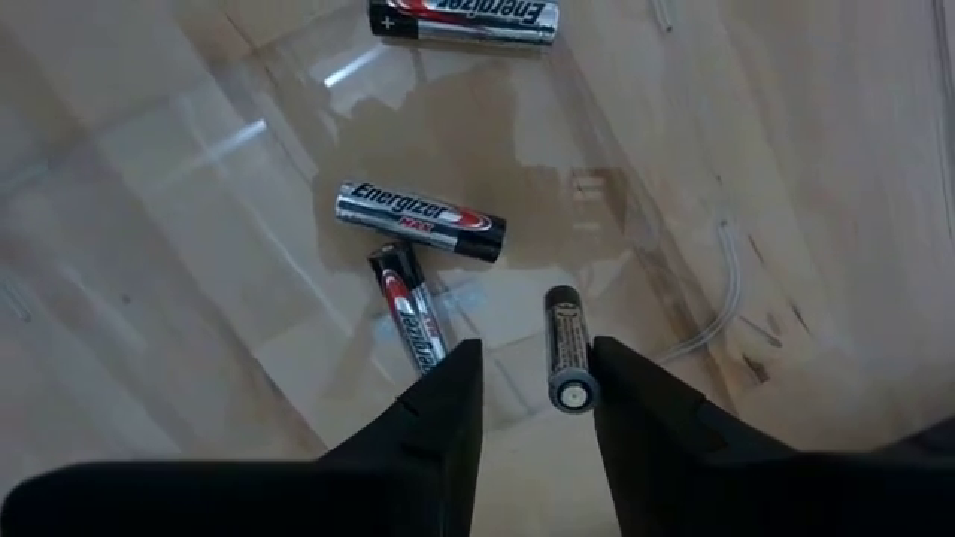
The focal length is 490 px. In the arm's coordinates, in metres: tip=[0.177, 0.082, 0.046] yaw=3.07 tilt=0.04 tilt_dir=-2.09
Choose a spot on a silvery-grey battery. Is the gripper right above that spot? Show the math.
Silvery-grey battery: pixel (572, 382)
Spot straight below the gripper: (529, 354)
Error right in the image ≈ 0.006 m
Error up in the image ≈ 0.004 m
Image right, in the arm's axes = (cos(yaw), sin(yaw)) = (cos(3.07), sin(3.07)) = (-0.997, 0.072)
Image up, in the arm's axes = (-sin(yaw), cos(yaw)) = (-0.072, -0.997)
Move = error right · image right + error up · image up = 0.006 · (-0.997, 0.072) + 0.004 · (-0.072, -0.997) = (-0.006, -0.004) m
New position = tip + move = (0.177, 0.082) + (-0.006, -0.004) = (0.171, 0.078) m
Length of the move = √((-0.006)² + (-0.004)²) = 0.007 m
Lined up (within 0.02 m)? 0.007 < 0.02, so yes
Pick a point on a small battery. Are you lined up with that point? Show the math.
Small battery: pixel (426, 221)
Spot straight below the gripper: (529, 354)
Error right in the image ≈ -0.027 m
Error up in the image ≈ 0.022 m
Image right, in the arm's axes = (cos(yaw), sin(yaw)) = (cos(3.07), sin(3.07)) = (-0.997, 0.072)
Image up, in the arm's axes = (-sin(yaw), cos(yaw)) = (-0.072, -0.997)
Move = error right · image right + error up · image up = -0.027 · (-0.997, 0.072) + 0.022 · (-0.072, -0.997) = (0.025, -0.024) m
New position = tip + move = (0.177, 0.082) + (0.025, -0.024) = (0.202, 0.058) m
Length of the move = √(0.025² + (-0.024)²) = 0.035 m
Lined up (within 0.02 m)? 0.035 ≥ 0.02, so no
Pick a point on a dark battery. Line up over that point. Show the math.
Dark battery: pixel (396, 267)
Spot straight below the gripper: (529, 354)
Error right in the image ≈ -0.037 m
Error up in the image ≈ 0.006 m
Image right, in the arm's axes = (cos(yaw), sin(yaw)) = (cos(3.07), sin(3.07)) = (-0.997, 0.072)
Image up, in the arm's axes = (-sin(yaw), cos(yaw)) = (-0.072, -0.997)
Move = error right · image right + error up · image up = -0.037 · (-0.997, 0.072) + 0.006 · (-0.072, -0.997) = (0.036, -0.009) m
New position = tip + move = (0.177, 0.082) + (0.036, -0.009) = (0.213, 0.073) m
Length of the move = √(0.036² + (-0.009)²) = 0.037 m
Lined up before the move (within 0.02 m)? 0.037 ≥ 0.02, so no
